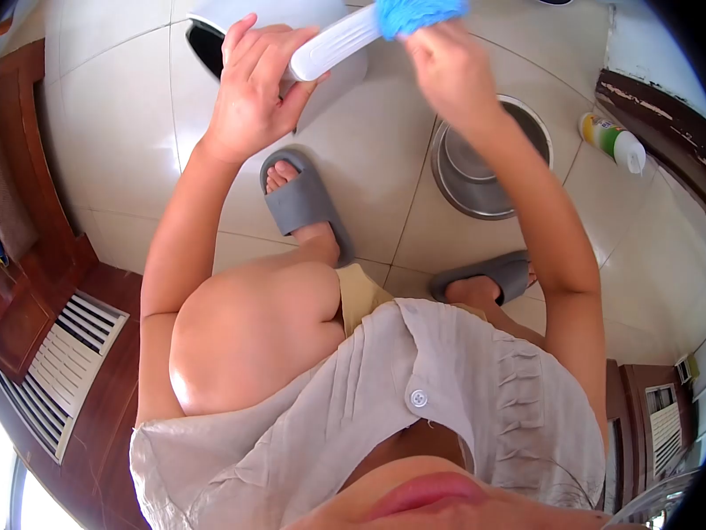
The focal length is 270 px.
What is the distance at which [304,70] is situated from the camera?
0.169 metres

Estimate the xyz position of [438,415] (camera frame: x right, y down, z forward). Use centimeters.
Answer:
(5.5, 9.2, 14.5)

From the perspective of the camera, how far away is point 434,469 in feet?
0.293

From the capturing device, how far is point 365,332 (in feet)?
0.623

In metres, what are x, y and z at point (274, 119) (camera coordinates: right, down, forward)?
(-0.063, -0.122, 0.197)

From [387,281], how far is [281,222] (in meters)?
0.276

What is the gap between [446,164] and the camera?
413mm

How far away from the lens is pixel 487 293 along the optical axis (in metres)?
0.510

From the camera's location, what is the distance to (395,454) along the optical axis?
18.7cm

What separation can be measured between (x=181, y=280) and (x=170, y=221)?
0.198 ft

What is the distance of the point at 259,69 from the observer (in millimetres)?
151

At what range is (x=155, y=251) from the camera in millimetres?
230

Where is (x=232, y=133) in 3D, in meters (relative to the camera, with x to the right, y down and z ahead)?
(-0.097, -0.111, 0.191)

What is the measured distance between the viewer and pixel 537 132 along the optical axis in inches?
11.50

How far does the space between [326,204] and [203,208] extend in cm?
28.7

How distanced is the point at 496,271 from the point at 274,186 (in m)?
0.481

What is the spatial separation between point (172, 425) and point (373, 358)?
0.476ft
